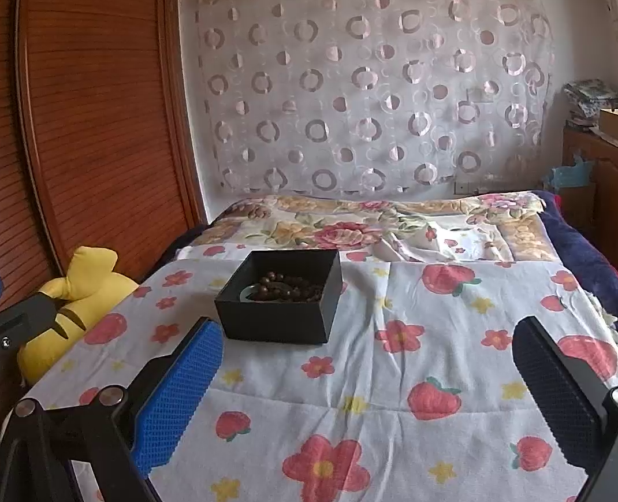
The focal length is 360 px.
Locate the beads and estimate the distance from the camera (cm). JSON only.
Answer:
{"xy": [286, 286], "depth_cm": 47.1}

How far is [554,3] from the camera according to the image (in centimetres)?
138.6

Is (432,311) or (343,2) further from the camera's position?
(343,2)

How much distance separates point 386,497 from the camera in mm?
214

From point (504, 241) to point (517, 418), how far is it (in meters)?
0.93

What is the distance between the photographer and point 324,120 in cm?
210.7

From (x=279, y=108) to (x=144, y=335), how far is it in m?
1.97

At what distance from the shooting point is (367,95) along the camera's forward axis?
6.496 feet

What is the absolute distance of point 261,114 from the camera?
2.18 m

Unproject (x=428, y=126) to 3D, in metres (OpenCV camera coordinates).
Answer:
(0.714, -0.757, 1.976)

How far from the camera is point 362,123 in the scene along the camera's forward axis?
2065mm

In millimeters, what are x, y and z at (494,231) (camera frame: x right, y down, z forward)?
(634, -61, 1108)

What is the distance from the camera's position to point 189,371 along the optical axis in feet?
0.32

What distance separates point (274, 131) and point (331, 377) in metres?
2.09

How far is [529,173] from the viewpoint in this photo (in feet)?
6.25

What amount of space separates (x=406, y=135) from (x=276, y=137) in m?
0.83

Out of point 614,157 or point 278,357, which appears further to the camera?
point 614,157

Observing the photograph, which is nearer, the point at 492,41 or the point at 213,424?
the point at 213,424
